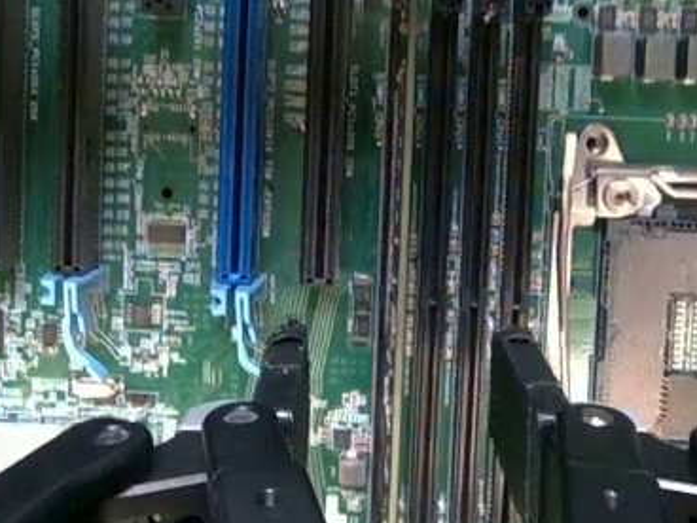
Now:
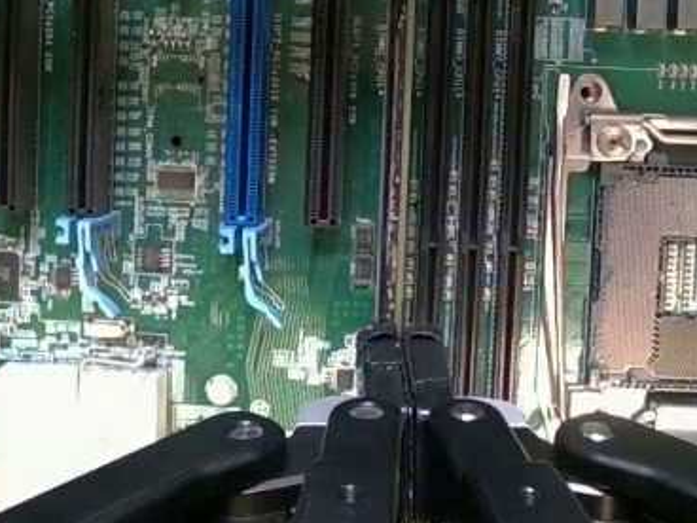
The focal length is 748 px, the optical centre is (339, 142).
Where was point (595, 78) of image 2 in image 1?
[602, 129]
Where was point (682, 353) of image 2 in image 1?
[691, 413]
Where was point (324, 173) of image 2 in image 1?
[320, 228]
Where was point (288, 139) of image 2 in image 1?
[283, 192]
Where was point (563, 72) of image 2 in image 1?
[569, 123]
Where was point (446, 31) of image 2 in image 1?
[446, 81]
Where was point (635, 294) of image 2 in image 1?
[642, 353]
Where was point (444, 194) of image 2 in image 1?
[444, 249]
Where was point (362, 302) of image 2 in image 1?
[360, 360]
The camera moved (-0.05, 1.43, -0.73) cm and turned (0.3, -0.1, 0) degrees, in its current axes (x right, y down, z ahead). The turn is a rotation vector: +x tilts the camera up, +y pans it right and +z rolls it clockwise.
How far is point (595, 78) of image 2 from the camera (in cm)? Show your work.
Same point in image 1: (602, 129)
Lens distortion: small
Corrected for the turn = (602, 129) rotated by (-0.3, 0.1, 0) degrees = (603, 133)
Parallax in y = 133 − 78 = 55 px
Pixels from centre = 133 − 142 = -9 px
Depth = (focal length × move down − pixels from centre × move ahead) / parallax = (748 × 1.43 − (-9) × (-0.73)) / 55 = (1069.64 − 6.57) / 55 = 1063.07 / 55 = 19.3 cm
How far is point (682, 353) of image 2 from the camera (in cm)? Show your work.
Same point in image 1: (691, 413)
Lens distortion: small
Corrected for the turn = (691, 413) rotated by (-0.3, 0.1, 0) degrees = (693, 418)
Parallax in y = 418 − 353 = 65 px
Pixels from centre = 418 − 142 = 276 px
Depth = (focal length × move down − pixels from centre × move ahead) / parallax = (748 × 1.43 − 276 × (-0.73)) / 65 = (1069.64 − (-201.48)) / 65 = 1271.12 / 65 = 19.6 cm
